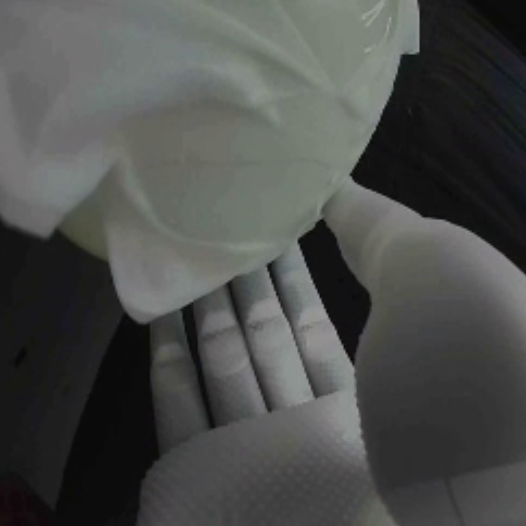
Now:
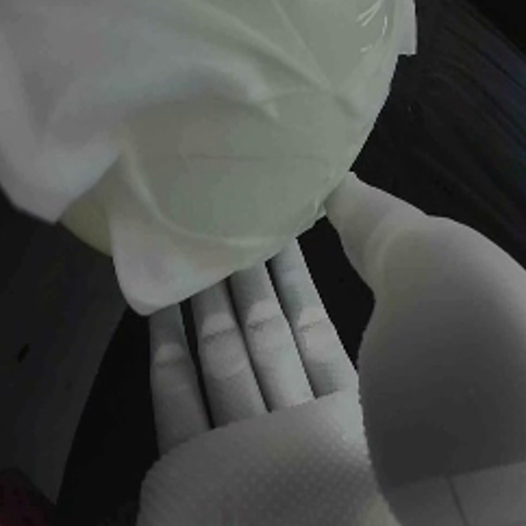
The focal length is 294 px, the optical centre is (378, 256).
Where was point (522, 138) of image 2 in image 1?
[522, 139]
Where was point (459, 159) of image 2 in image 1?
[459, 161]
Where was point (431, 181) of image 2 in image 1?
[431, 183]
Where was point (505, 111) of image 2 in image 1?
[505, 113]
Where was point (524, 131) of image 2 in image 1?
[524, 132]
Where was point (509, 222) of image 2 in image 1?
[509, 224]
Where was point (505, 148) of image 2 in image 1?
[505, 150]
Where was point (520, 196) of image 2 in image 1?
[520, 198]
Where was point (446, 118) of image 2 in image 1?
[446, 120]
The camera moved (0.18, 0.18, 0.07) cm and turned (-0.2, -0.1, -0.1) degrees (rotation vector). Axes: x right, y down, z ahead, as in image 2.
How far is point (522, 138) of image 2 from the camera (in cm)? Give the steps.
Same point in image 1: (522, 139)
Lens distortion: too large to triangulate
Depth ≈ 150.9 cm
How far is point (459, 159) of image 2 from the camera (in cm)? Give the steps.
Same point in image 1: (459, 161)
Lens distortion: too large to triangulate
Depth ≈ 113.4 cm
